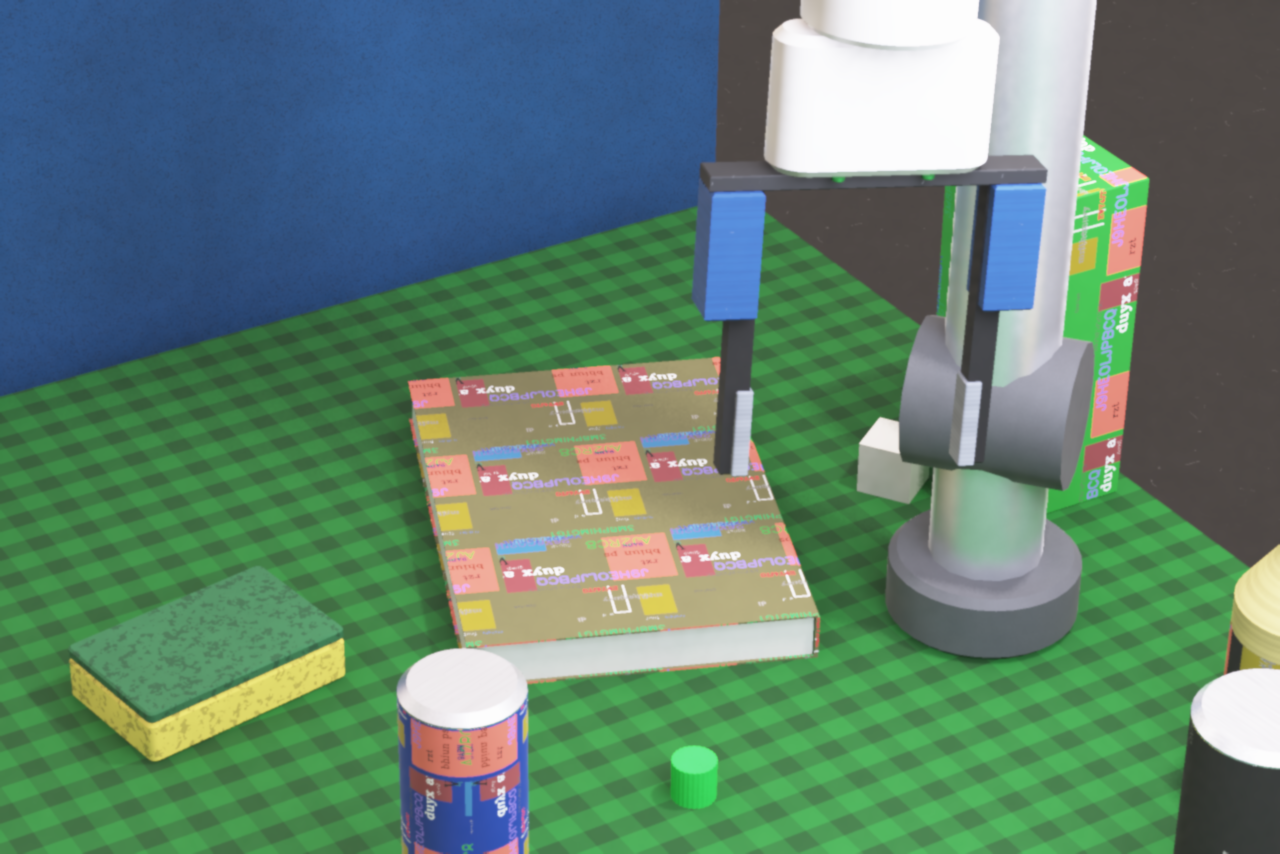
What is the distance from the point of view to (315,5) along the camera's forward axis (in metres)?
1.830

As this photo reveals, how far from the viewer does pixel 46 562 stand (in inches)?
64.70

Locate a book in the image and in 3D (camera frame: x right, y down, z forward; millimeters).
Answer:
(605, 524), at (-17, 48, 1634)

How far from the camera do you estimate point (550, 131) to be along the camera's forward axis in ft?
6.422

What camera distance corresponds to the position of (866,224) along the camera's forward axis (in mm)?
3336

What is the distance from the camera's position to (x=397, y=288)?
1.889 metres

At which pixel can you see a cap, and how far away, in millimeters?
[693,777], 1470 millimeters

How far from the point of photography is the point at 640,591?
1.584 meters

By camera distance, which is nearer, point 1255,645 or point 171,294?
point 1255,645

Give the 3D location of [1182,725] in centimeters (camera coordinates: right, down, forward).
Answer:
(25.4, 14.0, 153.8)

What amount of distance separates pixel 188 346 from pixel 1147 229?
1.696 m

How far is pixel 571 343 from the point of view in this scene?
1837 millimetres

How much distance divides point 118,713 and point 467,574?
0.187 m

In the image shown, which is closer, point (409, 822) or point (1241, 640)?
point (409, 822)

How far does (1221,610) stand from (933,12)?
1.825ft

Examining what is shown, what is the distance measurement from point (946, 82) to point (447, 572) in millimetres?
530

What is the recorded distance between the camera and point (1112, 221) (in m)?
1.617

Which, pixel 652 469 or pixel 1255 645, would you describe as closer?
pixel 1255 645

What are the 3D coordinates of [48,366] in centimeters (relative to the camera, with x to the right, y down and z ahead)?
(-33.2, -3.4, 184.6)
